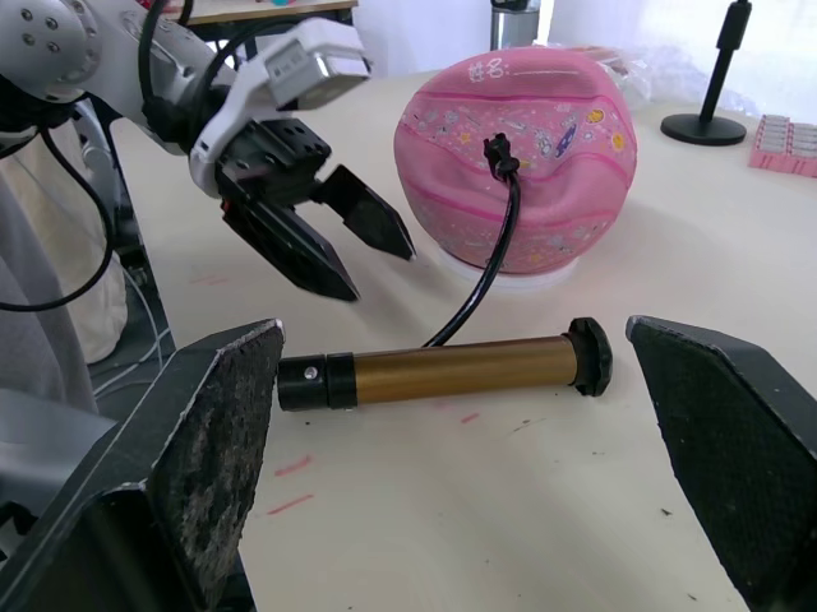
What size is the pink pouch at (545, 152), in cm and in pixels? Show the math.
Real size ≈ 15.1 cm
Edges: (408, 199), (631, 124)
Size in pixels = √((631 - 408)² + (199 - 124)²) = 235 px
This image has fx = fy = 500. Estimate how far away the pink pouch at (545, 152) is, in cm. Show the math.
Distance = focal length × real size / size in pixels = 500 × 15.1 / 235 = 32.1 cm
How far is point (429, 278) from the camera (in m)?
0.39
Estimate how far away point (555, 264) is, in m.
0.35
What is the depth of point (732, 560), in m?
0.07
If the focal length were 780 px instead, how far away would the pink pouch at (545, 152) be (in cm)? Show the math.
Distance = focal length × real size / size in pixels = 780 × 15.1 / 235 = 50.1 cm
